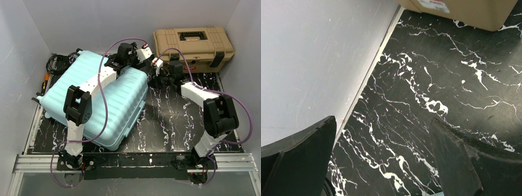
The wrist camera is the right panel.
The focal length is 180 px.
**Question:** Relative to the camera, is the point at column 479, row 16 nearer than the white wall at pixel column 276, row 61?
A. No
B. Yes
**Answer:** B

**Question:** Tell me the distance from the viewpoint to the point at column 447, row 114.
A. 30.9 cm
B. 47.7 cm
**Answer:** A

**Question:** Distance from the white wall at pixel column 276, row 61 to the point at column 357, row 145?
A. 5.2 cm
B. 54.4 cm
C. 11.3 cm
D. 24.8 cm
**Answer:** D

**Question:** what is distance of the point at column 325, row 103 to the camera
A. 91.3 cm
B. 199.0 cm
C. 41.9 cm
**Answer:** C

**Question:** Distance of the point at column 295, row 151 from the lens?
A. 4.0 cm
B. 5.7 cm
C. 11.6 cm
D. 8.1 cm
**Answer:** D

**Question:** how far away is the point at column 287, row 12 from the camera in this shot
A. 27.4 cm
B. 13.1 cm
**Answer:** A

